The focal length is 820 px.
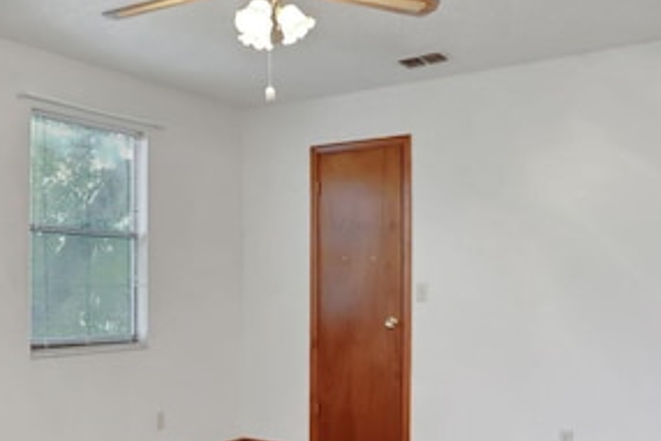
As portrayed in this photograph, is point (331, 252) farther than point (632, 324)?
Yes

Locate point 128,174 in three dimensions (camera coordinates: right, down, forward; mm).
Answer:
(-1279, -289, 5059)

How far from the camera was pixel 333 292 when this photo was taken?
5.60m

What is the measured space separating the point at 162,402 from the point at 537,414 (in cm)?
229

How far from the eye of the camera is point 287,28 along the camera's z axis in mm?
2831

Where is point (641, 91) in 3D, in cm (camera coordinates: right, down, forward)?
(163, -67, 465)

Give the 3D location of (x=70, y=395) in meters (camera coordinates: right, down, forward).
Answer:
(-1.48, 1.00, 4.44)

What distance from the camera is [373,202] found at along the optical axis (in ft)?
18.0

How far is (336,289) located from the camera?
5.59 meters

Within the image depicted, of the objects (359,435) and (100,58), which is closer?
(100,58)

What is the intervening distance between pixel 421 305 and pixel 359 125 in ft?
4.17

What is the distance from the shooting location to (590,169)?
4773 millimetres

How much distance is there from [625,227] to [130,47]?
2.84 meters

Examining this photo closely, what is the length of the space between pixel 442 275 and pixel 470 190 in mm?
550

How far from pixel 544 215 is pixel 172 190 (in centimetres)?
229

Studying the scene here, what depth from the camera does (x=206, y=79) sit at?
5091 mm

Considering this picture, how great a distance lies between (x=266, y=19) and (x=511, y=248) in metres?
2.72

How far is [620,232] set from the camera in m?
4.66

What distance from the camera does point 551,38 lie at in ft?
14.7

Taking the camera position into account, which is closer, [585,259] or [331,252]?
[585,259]

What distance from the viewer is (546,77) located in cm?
494
